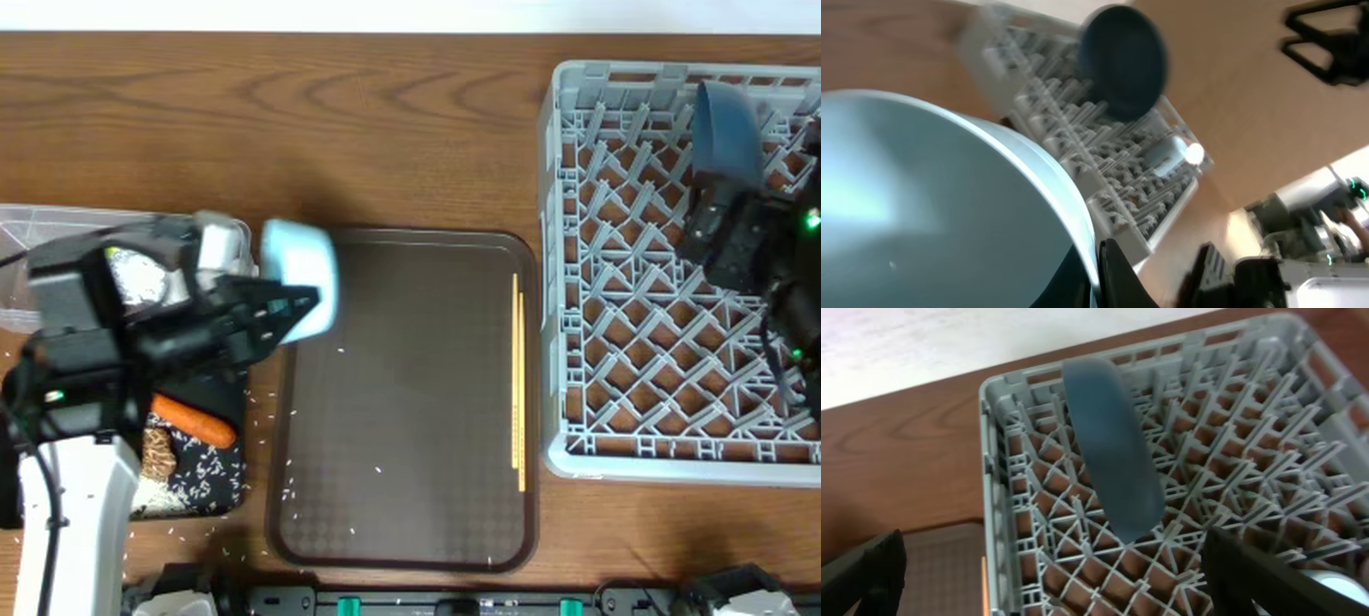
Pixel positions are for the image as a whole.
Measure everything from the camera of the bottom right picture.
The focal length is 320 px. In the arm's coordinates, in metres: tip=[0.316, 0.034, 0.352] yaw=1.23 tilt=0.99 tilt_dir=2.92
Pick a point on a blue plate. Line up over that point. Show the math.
Blue plate: at (1113, 451)
Where the gripper would land: (1102, 612)
Gap right in the picture ≈ 0.024 m
Gap up in the picture ≈ 0.100 m
Picture right, in the arm's axes = (cos(yaw), sin(yaw)) = (cos(1.23), sin(1.23)) = (0.334, 0.942)
Picture up, in the arm's axes = (-sin(yaw), cos(yaw)) = (-0.942, 0.334)
Move = gap right × picture right + gap up × picture up = 0.024 × (0.334, 0.942) + 0.100 × (-0.942, 0.334) = (-0.086, 0.056) m
Goal = tip + move = (0.316, 0.034) + (-0.086, 0.056) = (0.230, 0.090) m
Length of the move = √((-0.086)² + 0.056²) = 0.103 m
Lined up before moving (within 0.02 m)? 0.103 ≥ 0.02, so no
